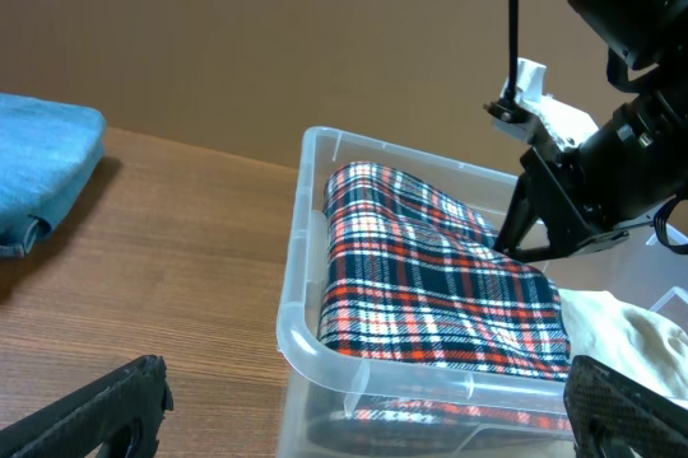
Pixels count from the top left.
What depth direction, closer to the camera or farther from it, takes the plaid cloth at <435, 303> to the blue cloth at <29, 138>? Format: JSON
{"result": "farther"}
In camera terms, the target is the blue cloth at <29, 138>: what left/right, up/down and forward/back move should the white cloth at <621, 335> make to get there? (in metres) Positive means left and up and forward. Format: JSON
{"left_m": 0.528, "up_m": 0.175, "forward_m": 0.033}
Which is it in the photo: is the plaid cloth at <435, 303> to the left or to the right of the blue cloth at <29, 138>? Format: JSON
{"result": "right"}
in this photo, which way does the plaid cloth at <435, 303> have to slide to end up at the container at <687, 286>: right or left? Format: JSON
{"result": "right"}
